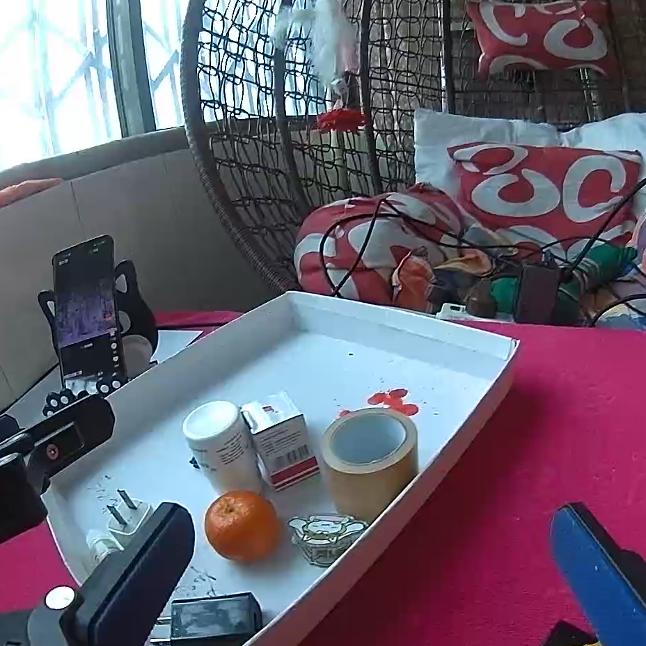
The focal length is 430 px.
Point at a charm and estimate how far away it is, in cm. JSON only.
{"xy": [326, 536], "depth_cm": 21.0}
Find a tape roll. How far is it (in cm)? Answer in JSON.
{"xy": [369, 463], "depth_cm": 20.6}
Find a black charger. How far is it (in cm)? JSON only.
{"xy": [209, 626], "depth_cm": 16.2}
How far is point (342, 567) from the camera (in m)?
0.176
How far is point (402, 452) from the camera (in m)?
0.210
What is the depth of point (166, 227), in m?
0.624
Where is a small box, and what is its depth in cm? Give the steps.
Location: (282, 442)
Endpoints: (267, 397), (295, 483)
Size in the image = sqrt((295 - 267)**2 + (483 - 397)**2) = 90 px
True size ~ 5.6 cm
Distance = focal length * true size / size in the image = 430 * 5.6 / 90 = 26.8 cm
